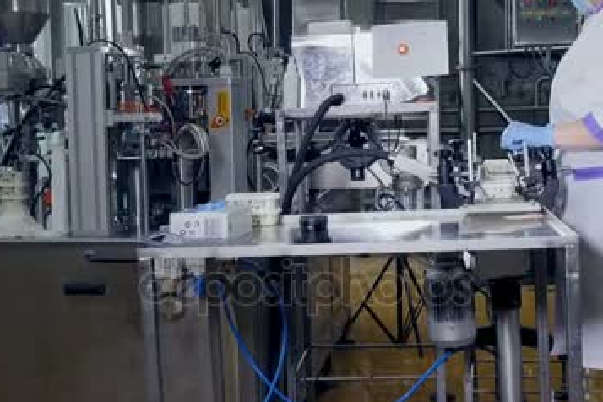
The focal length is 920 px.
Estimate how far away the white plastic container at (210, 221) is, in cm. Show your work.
Opposite edges: (168, 229), (252, 220)
Actual size: about 15.8 cm
Apparent size = sqrt((252 - 168)^2 + (229 - 220)^2) = 84 px
Distance from the camera = focal length * actual size / apparent size = 920 * 15.8 / 84 = 173.0 cm
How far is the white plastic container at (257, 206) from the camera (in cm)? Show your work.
Opposite edges: (224, 200), (280, 200)
Actual size: about 11.9 cm
Apparent size = 280 - 224 = 56 px
Distance from the camera = focal length * actual size / apparent size = 920 * 11.9 / 56 = 195.5 cm
